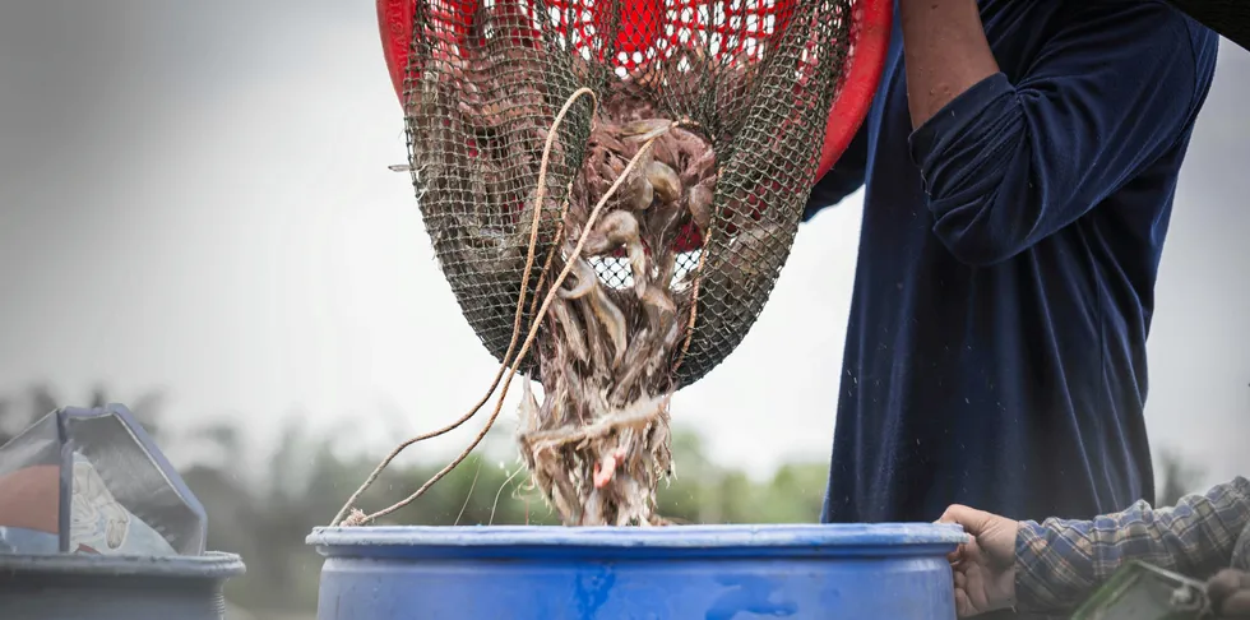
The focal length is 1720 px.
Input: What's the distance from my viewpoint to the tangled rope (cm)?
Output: 167 centimeters
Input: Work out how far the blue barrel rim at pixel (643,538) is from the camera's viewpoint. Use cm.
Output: 142 centimeters
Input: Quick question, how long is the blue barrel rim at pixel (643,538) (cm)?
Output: 55 centimeters
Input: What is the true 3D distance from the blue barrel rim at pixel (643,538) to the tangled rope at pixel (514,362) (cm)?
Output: 31 centimeters
